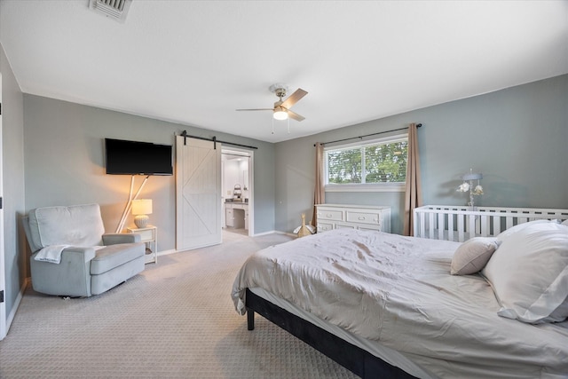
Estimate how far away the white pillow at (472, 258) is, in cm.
140.6
